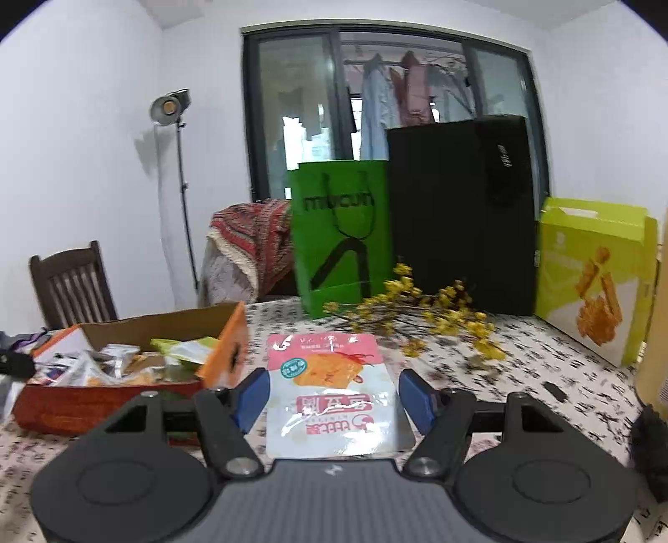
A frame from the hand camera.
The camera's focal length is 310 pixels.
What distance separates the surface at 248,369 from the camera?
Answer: Around 15.3in
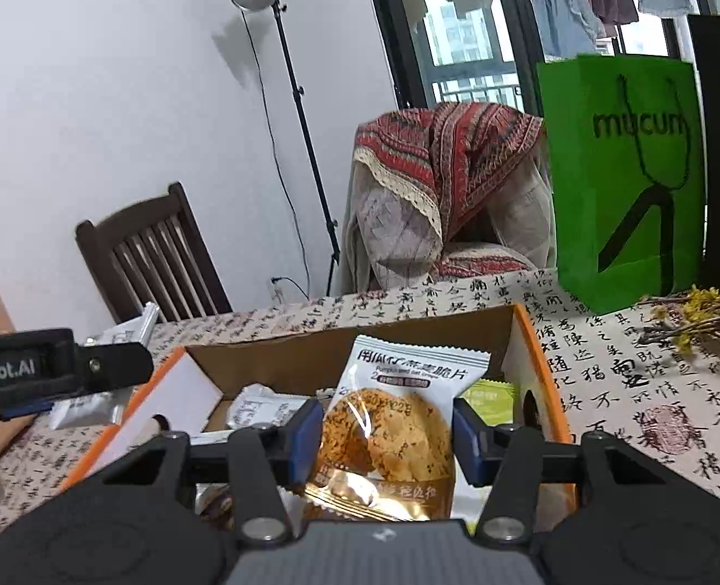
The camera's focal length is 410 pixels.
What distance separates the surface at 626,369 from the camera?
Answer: Around 11.7in
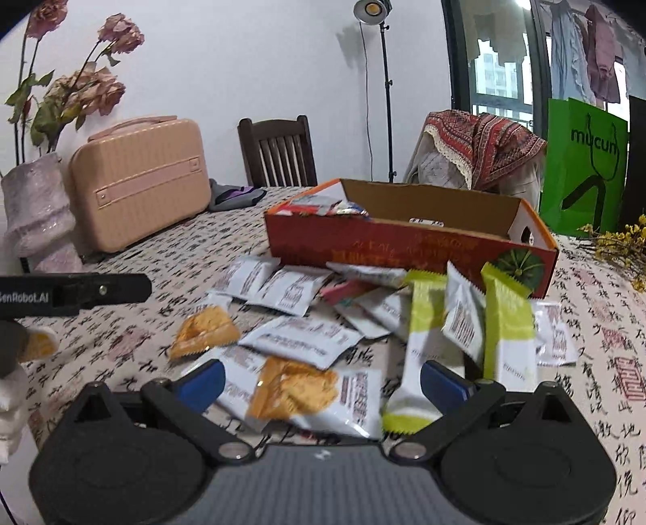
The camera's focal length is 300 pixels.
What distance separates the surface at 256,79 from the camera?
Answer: Around 35.4in
